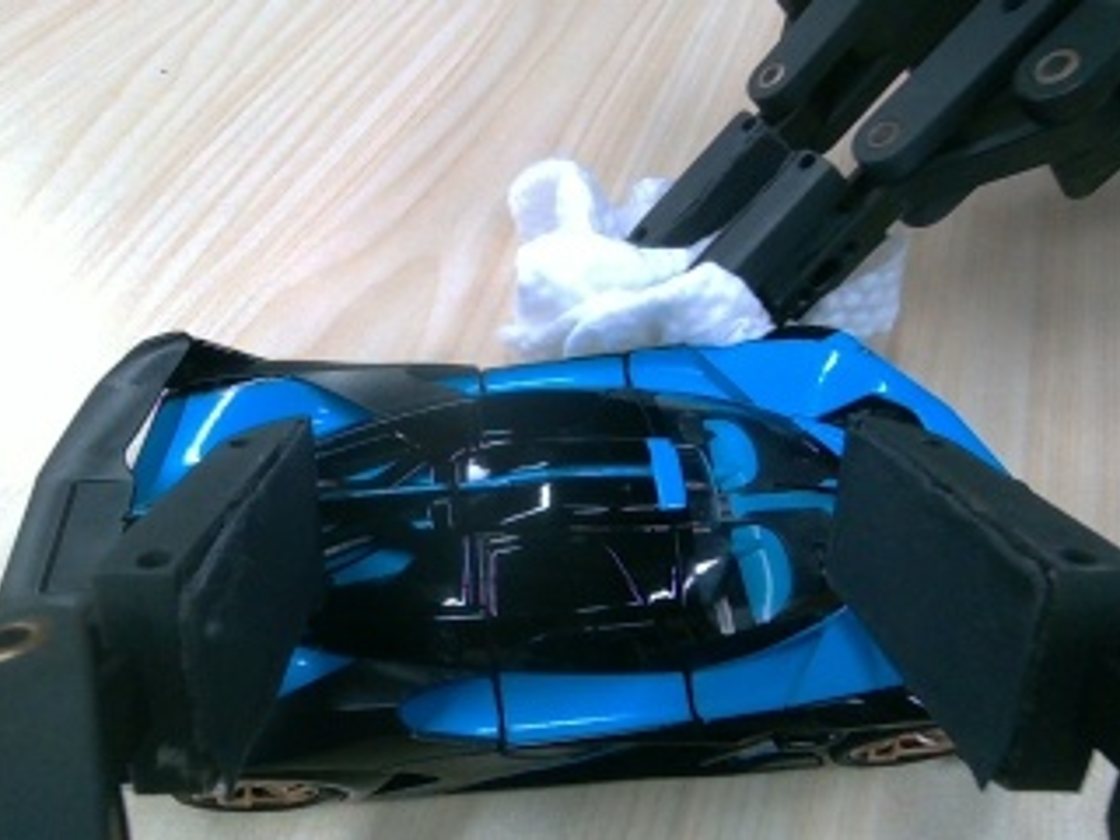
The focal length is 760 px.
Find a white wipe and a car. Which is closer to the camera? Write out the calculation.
White wipe: pixel (614, 295), depth: about 13.2 cm
Car: pixel (582, 624), depth: about 9.6 cm
Depths: 9.6 < 13.2
Answer: car
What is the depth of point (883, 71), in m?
0.140
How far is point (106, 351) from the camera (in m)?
0.168
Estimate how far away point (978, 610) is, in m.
0.066
